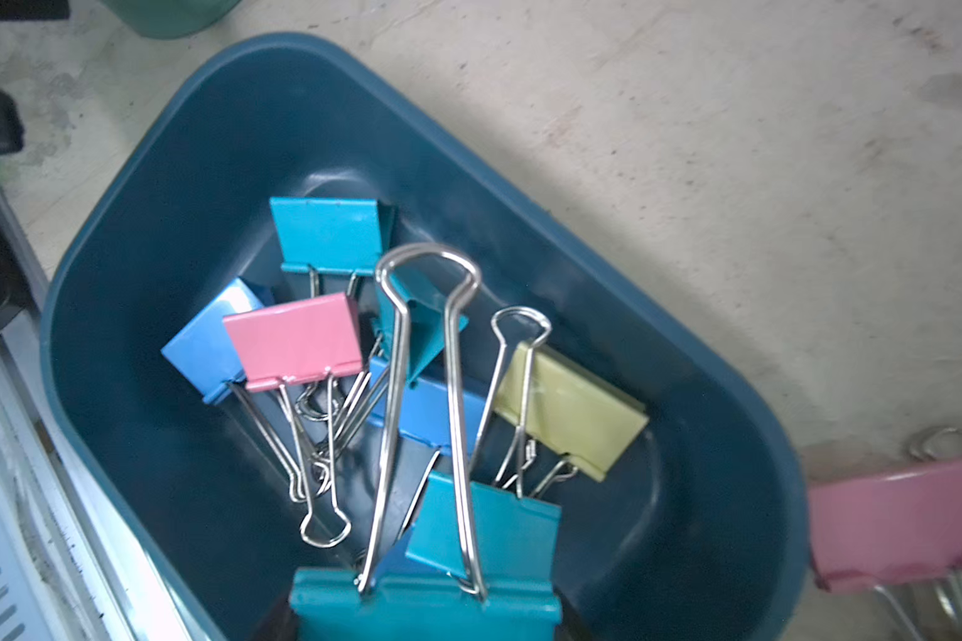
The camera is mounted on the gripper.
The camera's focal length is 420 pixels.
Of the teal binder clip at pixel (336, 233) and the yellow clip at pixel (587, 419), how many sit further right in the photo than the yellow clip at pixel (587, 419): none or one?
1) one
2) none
2) none
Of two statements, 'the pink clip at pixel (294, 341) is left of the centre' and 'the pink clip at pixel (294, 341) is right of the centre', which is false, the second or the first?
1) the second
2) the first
1) the second
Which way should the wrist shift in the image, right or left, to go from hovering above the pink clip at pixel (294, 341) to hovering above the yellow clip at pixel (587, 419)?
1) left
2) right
2) right
